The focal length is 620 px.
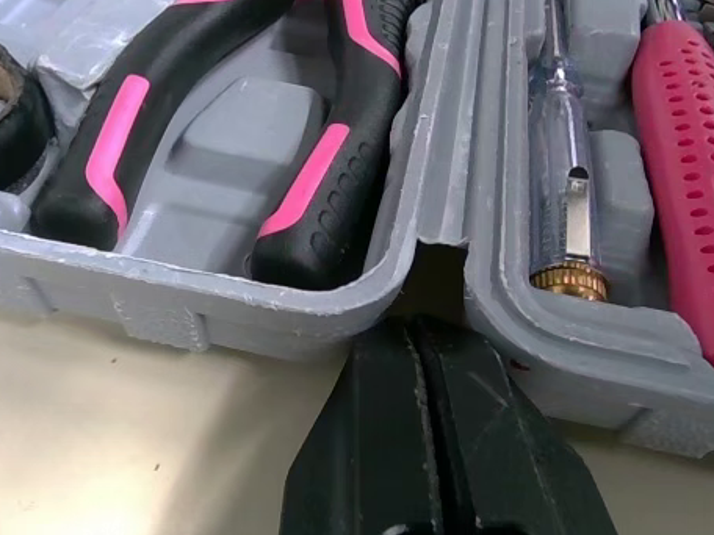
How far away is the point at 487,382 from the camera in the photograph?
0.075 metres

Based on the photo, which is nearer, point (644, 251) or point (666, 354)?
point (666, 354)

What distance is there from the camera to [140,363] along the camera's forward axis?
9.6 cm

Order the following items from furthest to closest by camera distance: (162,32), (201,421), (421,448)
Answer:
(162,32) > (201,421) > (421,448)

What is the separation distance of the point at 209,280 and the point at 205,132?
0.043m

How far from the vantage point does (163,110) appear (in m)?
0.112

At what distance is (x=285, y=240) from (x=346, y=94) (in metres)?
0.039

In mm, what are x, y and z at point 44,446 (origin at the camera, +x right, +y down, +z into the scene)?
(-45, 26, 87)

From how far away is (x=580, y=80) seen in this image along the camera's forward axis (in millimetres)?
136

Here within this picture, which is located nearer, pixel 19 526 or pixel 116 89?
pixel 19 526

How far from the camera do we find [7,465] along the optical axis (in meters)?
0.085

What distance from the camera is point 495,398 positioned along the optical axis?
0.071 meters

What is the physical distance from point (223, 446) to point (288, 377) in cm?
1.4

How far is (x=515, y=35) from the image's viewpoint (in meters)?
0.133

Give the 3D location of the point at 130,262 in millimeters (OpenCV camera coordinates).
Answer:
(-30, -1, 82)

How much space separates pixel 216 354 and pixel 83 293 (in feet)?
0.073

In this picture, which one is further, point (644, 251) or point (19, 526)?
point (644, 251)

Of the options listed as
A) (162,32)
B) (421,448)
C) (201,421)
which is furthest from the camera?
(162,32)

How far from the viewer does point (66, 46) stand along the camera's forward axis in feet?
0.392

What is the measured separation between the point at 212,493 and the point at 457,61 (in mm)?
91

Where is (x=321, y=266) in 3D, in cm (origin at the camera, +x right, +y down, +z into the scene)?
(-0.5, 0.0, 9.1)

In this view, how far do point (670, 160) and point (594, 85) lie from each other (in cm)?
3.5

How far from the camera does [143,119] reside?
4.20 inches
